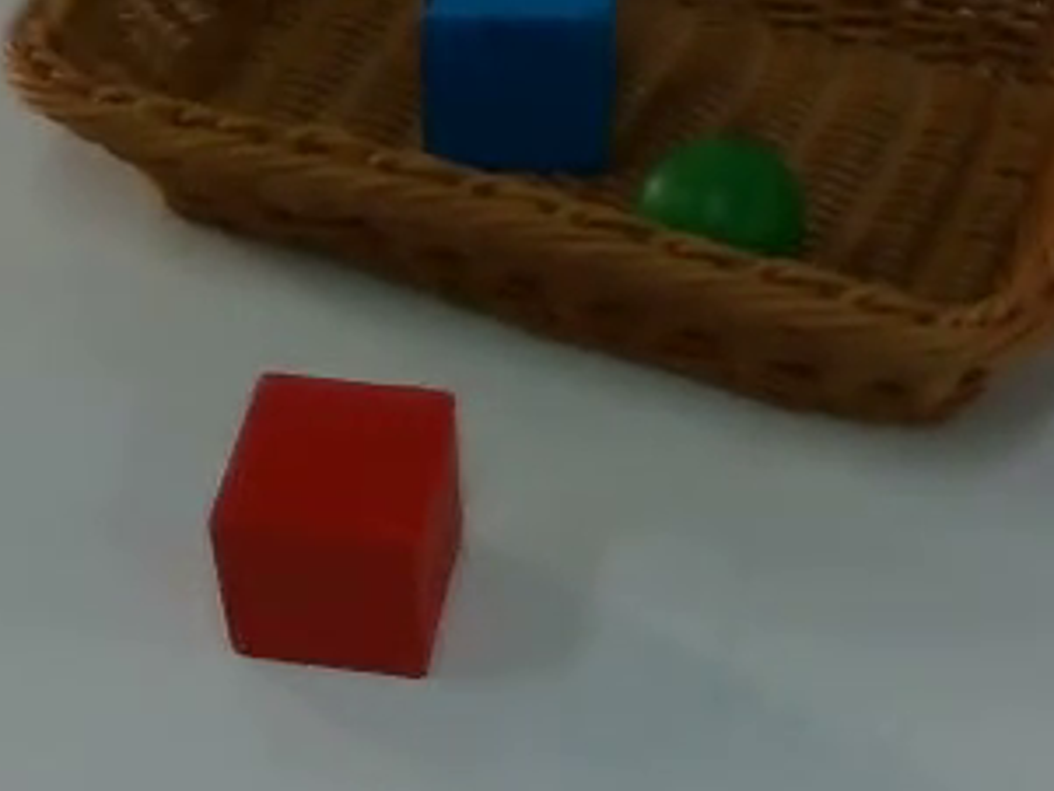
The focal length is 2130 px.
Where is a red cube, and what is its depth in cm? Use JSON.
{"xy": [337, 519], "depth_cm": 46.3}
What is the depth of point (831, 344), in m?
0.495
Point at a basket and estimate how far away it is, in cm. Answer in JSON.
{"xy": [968, 29], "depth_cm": 60.9}
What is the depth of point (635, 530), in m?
0.527
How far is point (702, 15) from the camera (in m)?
0.640
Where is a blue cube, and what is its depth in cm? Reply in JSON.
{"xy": [516, 40], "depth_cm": 55.5}
